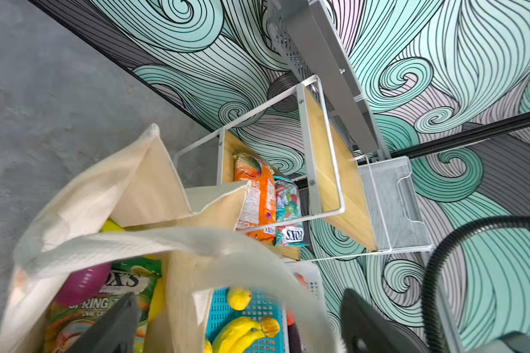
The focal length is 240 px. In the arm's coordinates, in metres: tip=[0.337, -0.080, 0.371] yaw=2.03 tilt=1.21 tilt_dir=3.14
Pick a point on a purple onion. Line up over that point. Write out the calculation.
Purple onion: at (82, 287)
Where the gripper would land: (8, 311)
Gap right in the image ≈ 0.038 m
Gap up in the image ≈ 0.021 m
Image right, in the arm's axes = (cos(yaw), sin(yaw)) = (cos(2.03), sin(2.03)) = (-0.443, 0.896)
Image up, in the arm's axes = (-sin(yaw), cos(yaw)) = (-0.896, -0.443)
Move = gap right × image right + gap up × image up = 0.038 × (-0.443, 0.896) + 0.021 × (-0.896, -0.443) = (-0.036, 0.025) m
New position = tip + move = (0.337, -0.080) + (-0.036, 0.025) = (0.301, -0.055) m
Length of the move = √((-0.036)² + 0.025²) = 0.044 m
Lined up already (within 0.02 m)? 0.044 ≥ 0.02, so no
